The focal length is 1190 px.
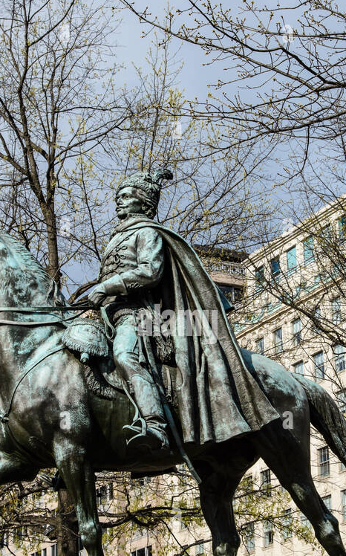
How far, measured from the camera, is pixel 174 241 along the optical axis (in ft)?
36.7

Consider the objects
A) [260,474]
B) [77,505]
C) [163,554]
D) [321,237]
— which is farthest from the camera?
[260,474]

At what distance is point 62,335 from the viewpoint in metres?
10.5

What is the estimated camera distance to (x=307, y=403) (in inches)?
448

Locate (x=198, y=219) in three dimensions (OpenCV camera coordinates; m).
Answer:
(0.51, -1.16, 24.01)

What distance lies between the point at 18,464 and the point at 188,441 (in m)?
1.52

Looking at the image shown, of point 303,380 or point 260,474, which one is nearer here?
point 303,380

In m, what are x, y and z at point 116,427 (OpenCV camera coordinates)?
(-0.49, 1.30, 10.35)

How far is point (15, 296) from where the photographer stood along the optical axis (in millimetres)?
10674

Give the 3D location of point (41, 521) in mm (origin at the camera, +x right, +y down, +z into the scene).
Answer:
(-2371, 4366, 21214)

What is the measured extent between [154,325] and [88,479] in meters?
1.53

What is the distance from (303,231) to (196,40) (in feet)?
37.4

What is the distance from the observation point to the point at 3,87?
79.3 ft

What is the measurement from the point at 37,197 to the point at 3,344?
12888 millimetres

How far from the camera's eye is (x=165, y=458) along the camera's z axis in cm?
1071

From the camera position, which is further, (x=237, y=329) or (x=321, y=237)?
(x=237, y=329)

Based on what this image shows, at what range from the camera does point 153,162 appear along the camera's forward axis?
24.2 metres

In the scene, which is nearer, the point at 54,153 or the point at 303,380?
the point at 303,380

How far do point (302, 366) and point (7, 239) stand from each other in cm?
4700

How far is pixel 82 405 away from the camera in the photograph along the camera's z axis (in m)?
10.2

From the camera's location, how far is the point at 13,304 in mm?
10654

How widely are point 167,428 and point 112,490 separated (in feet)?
40.1

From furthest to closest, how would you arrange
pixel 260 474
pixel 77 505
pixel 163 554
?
pixel 260 474 > pixel 163 554 > pixel 77 505
